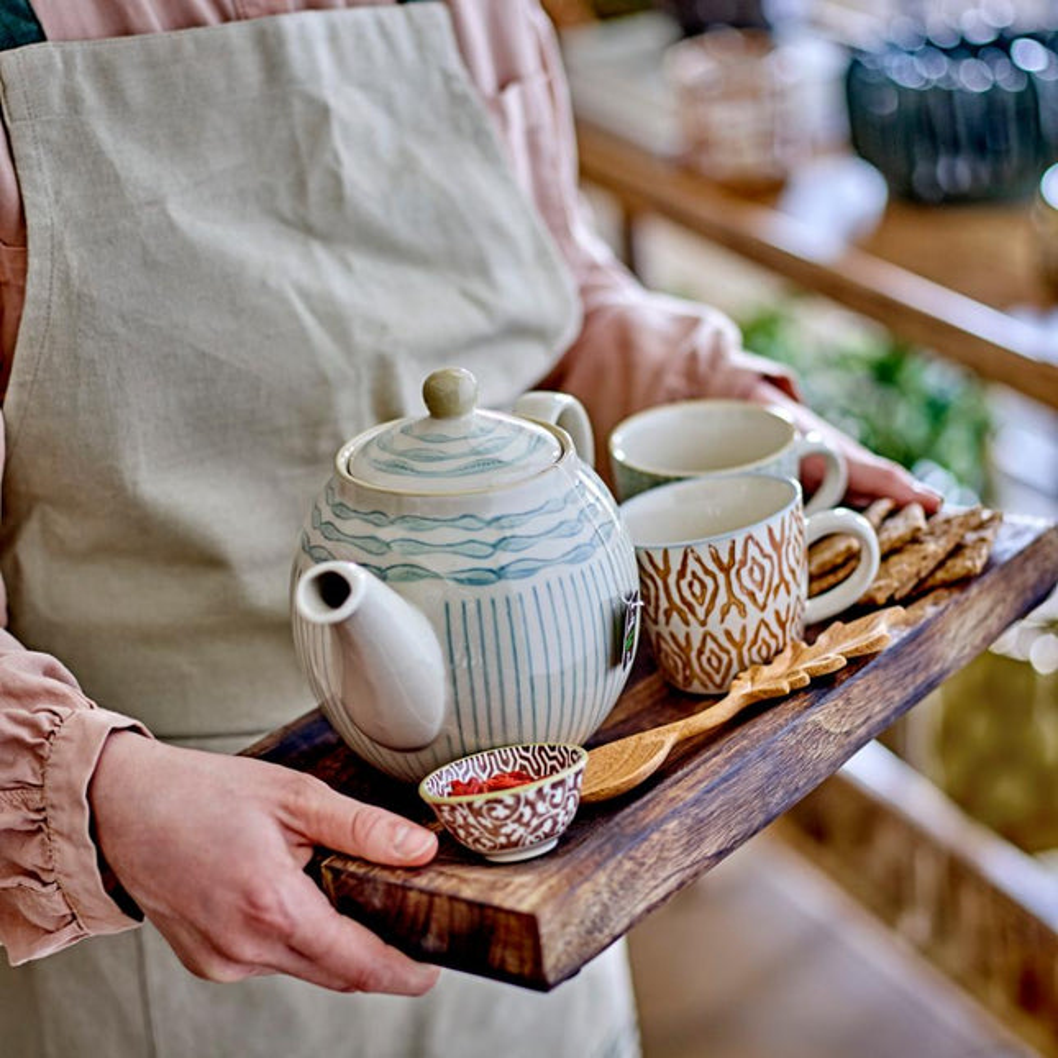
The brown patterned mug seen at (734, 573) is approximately 3.5 in in width.
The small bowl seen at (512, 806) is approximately 2.4 in in width.
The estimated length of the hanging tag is 1.3 in.
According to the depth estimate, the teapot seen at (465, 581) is 39.1 in from the camera.
